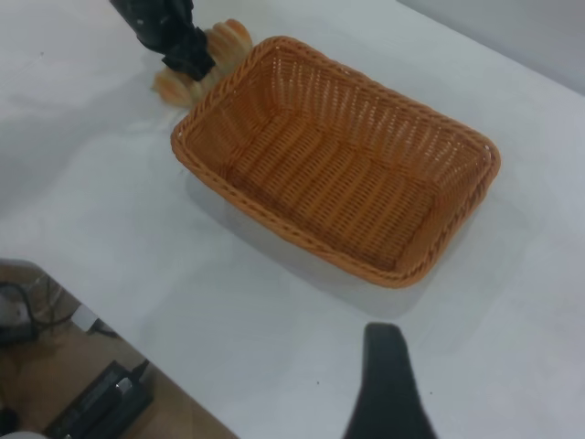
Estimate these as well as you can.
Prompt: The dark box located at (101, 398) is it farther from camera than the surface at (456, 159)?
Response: yes

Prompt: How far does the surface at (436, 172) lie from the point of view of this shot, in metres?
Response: 0.611

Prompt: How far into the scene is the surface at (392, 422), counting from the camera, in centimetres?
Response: 8.7

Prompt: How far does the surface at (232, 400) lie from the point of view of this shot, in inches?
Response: 21.1

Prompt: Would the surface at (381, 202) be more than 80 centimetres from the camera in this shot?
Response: no

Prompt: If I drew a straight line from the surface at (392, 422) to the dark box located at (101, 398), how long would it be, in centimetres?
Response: 133.1

